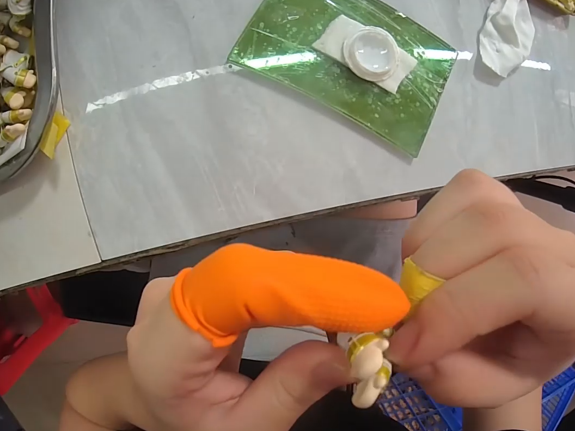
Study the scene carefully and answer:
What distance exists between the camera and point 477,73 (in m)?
0.163

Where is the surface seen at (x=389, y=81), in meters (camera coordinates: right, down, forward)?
(0.049, -0.067, 0.151)

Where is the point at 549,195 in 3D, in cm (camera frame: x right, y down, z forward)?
(52.2, -5.5, 52.0)

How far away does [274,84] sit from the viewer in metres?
0.149

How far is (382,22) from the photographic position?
0.145m

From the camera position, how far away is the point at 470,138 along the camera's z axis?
0.562 feet

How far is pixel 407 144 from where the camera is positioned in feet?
0.535

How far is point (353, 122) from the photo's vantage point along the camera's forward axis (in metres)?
0.158

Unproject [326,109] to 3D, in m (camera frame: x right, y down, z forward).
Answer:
(0.019, -0.051, 0.155)

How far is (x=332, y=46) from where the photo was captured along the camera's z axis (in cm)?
14.2

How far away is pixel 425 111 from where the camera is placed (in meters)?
0.159

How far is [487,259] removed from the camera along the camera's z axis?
75 millimetres
